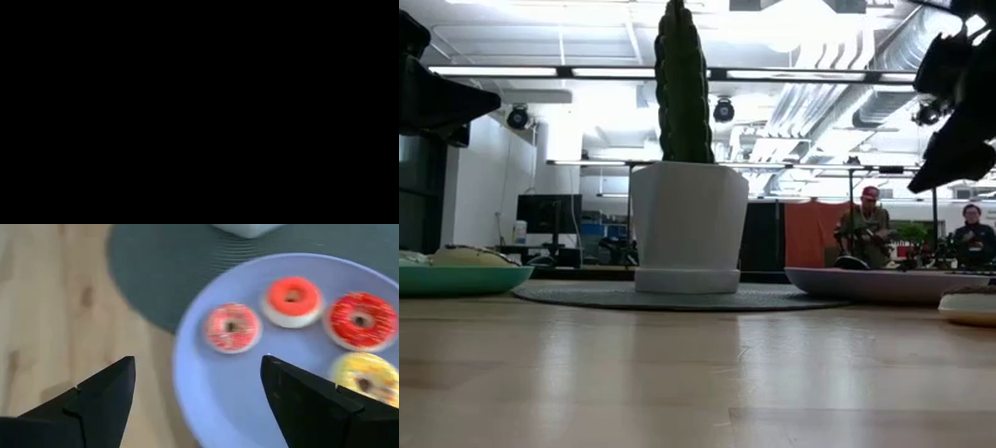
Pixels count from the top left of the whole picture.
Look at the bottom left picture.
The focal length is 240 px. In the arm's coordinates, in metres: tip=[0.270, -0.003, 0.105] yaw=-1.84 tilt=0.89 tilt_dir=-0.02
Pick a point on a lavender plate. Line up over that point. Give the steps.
Lavender plate: at (249, 405)
Going straight down, the gripper lands at: (228, 408)
Error right in the picture ≈ 0.018 m
Error up in the picture ≈ 0.001 m
Picture right, in the arm's axes = (cos(yaw), sin(yaw)) = (cos(-1.84), sin(-1.84)) = (-0.266, -0.964)
Picture up, in the arm's axes = (-sin(yaw), cos(yaw)) = (0.964, -0.266)
Move = error right × picture right + error up × picture up = 0.018 × (-0.266, -0.964) + 0.001 × (0.964, -0.266) = (-0.004, -0.018) m
Target = tip + move = (0.270, -0.003) + (-0.004, -0.018) = (0.266, -0.021) m
Distance to move = √((-0.004)² + (-0.018)²) = 0.018 m
Lined up before moving (within 0.02 m)? 0.018 < 0.02, so yes
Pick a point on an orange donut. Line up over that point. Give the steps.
Orange donut: at (293, 301)
Going straight down, the gripper lands at: (228, 408)
Error right in the picture ≈ 0.068 m
Error up in the picture ≈ 0.082 m
Picture right, in the arm's axes = (cos(yaw), sin(yaw)) = (cos(-1.84), sin(-1.84)) = (-0.266, -0.964)
Picture up, in the arm's axes = (-sin(yaw), cos(yaw)) = (0.964, -0.266)
Move = error right × picture right + error up × picture up = 0.068 × (-0.266, -0.964) + 0.082 × (0.964, -0.266) = (0.061, -0.087) m
Target = tip + move = (0.270, -0.003) + (0.061, -0.087) = (0.331, -0.090) m
Distance to move = √(0.061² + (-0.087)²) = 0.106 m
Lined up before moving (within 0.02 m)? 0.106 ≥ 0.02, so no
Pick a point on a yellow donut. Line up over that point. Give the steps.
Yellow donut: at (367, 376)
Going straight down, the gripper lands at: (228, 408)
Error right in the picture ≈ 0.103 m
Error up in the picture ≈ 0.014 m
Picture right, in the arm's axes = (cos(yaw), sin(yaw)) = (cos(-1.84), sin(-1.84)) = (-0.266, -0.964)
Picture up, in the arm's axes = (-sin(yaw), cos(yaw)) = (0.964, -0.266)
Move = error right × picture right + error up × picture up = 0.103 × (-0.266, -0.964) + 0.014 × (0.964, -0.266) = (-0.014, -0.103) m
Target = tip + move = (0.270, -0.003) + (-0.014, -0.103) = (0.256, -0.106) m
Distance to move = √((-0.014)² + (-0.103)²) = 0.104 m
Lined up before moving (within 0.02 m)? 0.104 ≥ 0.02, so no
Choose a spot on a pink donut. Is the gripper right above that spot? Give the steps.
Pink donut: at (232, 327)
Going straight down, the gripper lands at: (228, 408)
Error right in the picture ≈ 0.012 m
Error up in the picture ≈ 0.068 m
Picture right, in the arm's axes = (cos(yaw), sin(yaw)) = (cos(-1.84), sin(-1.84)) = (-0.266, -0.964)
Picture up, in the arm's axes = (-sin(yaw), cos(yaw)) = (0.964, -0.266)
Move = error right × picture right + error up × picture up = 0.012 × (-0.266, -0.964) + 0.068 × (0.964, -0.266) = (0.062, -0.030) m
Target = tip + move = (0.270, -0.003) + (0.062, -0.030) = (0.332, -0.033) m
Distance to move = √(0.062² + (-0.030)²) = 0.069 m
Lined up (within 0.02 m)? 0.069 ≥ 0.02, so no
